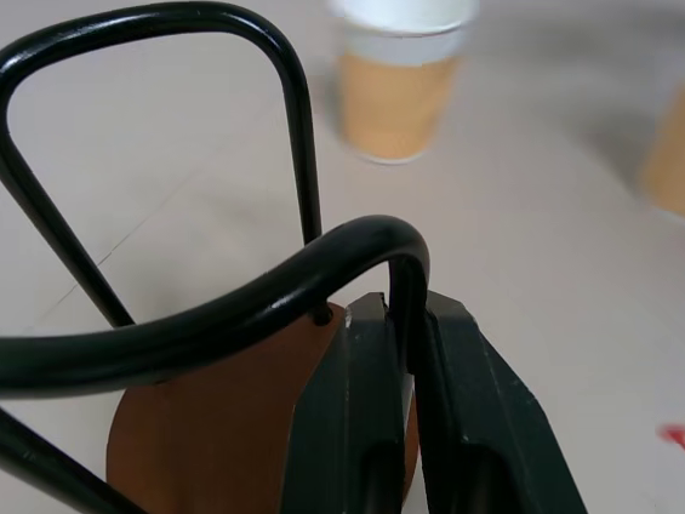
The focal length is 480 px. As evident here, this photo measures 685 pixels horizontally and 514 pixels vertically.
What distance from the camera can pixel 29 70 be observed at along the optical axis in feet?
0.29

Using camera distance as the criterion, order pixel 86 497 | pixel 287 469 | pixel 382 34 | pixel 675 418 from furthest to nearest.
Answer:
pixel 382 34 > pixel 675 418 > pixel 86 497 > pixel 287 469

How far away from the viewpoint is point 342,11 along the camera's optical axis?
9.64 inches

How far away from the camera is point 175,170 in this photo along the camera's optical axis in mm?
290

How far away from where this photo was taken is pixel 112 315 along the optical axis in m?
0.14

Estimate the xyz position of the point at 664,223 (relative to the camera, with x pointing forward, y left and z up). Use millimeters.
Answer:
(261, -179, 19)

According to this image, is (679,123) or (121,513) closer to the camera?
(121,513)

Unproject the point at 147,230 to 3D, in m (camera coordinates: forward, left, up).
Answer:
(0.258, 0.105, 0.014)

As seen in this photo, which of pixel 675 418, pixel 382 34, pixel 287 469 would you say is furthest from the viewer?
pixel 382 34

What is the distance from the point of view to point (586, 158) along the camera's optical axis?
0.965ft

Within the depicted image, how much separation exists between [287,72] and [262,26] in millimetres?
11

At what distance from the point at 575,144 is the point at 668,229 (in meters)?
0.08

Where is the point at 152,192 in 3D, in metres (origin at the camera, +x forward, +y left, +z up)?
(0.278, 0.110, 0.038)

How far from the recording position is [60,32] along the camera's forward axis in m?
0.09

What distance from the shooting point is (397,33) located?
23.0cm

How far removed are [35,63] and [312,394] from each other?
8.0cm

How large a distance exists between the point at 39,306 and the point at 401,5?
24.8 centimetres

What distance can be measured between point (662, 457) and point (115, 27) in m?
0.22

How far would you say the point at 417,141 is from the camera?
11.23 inches

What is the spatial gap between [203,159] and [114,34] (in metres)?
0.21

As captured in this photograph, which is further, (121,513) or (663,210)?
(663,210)

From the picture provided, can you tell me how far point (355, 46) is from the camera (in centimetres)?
24.2

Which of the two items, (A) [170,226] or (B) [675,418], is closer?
(B) [675,418]
